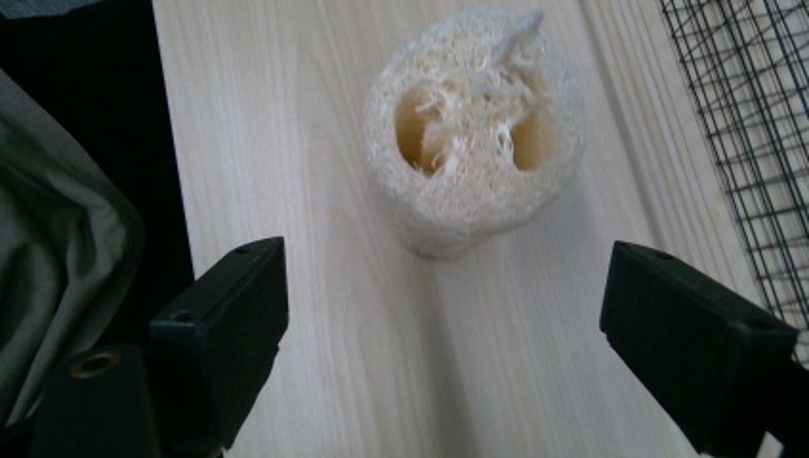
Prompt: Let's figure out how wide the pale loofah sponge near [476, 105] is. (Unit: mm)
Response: 60

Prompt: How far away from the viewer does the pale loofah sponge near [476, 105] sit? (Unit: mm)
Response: 112

